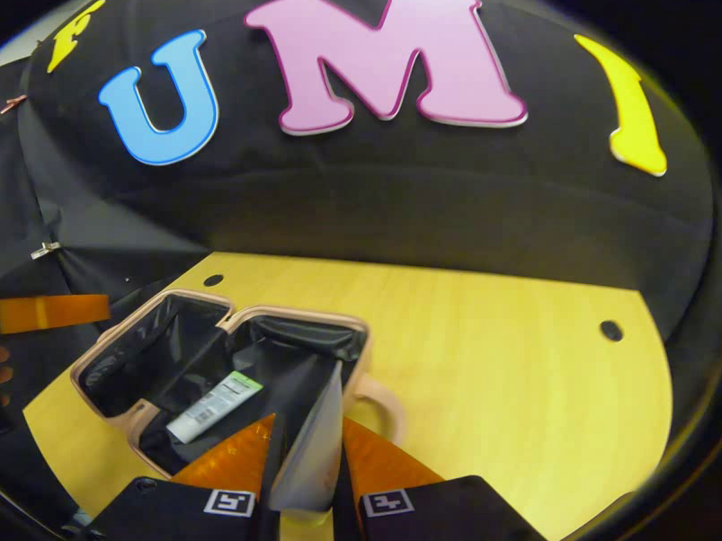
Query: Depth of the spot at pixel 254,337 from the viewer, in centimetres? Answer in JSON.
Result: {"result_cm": 43.8}
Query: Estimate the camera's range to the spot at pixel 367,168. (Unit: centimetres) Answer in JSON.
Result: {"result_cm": 43.1}
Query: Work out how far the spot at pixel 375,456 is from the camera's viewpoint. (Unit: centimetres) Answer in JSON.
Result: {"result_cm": 9.1}
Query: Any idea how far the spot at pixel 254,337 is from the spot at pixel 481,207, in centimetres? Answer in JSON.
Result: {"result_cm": 44.4}
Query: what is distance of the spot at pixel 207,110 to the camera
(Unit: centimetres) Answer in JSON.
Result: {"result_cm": 37.0}
